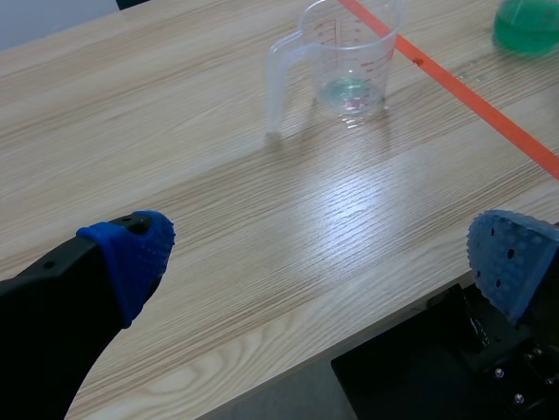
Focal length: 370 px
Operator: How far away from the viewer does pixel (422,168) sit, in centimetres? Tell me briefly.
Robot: Pixel (422,168) has a depth from the camera of 33.3 cm.
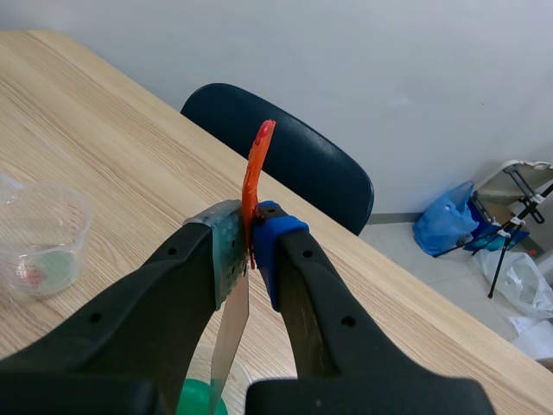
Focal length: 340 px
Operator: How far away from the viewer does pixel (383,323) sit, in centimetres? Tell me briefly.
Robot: Pixel (383,323) has a depth from the camera of 46.9 cm.
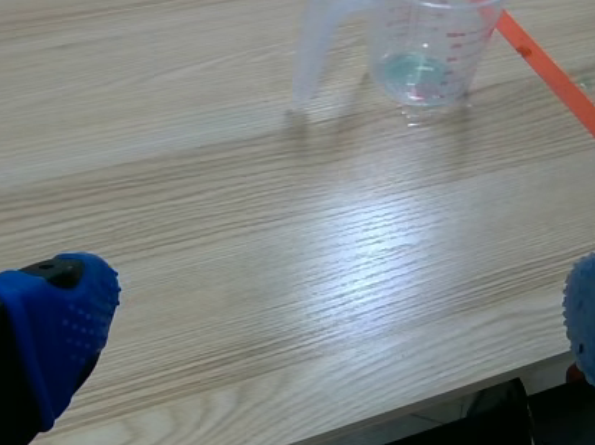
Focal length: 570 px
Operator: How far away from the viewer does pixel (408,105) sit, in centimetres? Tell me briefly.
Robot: Pixel (408,105) has a depth from the camera of 40.2 cm.
